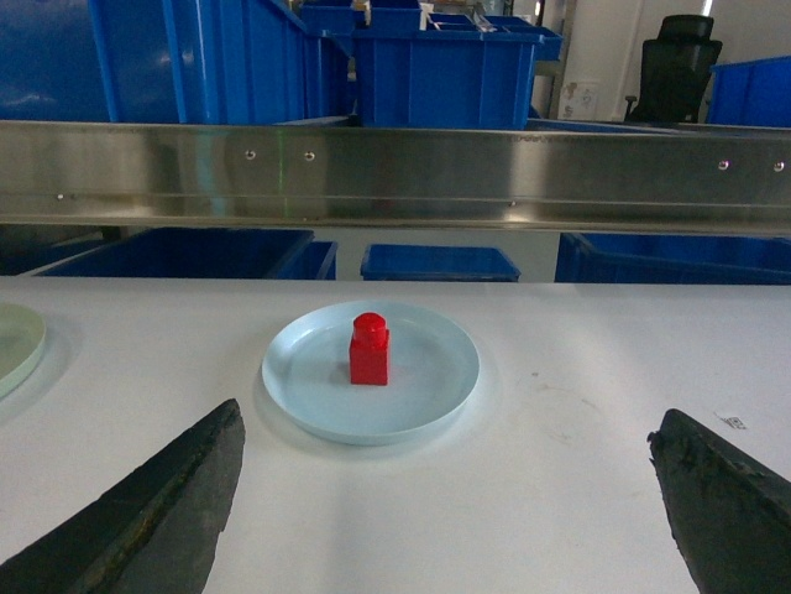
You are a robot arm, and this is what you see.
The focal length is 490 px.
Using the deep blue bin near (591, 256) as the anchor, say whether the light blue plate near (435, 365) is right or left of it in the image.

left

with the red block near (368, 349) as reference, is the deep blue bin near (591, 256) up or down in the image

up

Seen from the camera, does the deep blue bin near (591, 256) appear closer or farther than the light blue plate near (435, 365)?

farther

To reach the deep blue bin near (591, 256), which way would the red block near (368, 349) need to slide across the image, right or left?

right

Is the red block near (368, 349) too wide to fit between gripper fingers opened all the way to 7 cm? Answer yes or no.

No

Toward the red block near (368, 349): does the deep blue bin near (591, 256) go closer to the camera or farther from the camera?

closer

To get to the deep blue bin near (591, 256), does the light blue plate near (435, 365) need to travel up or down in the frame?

up

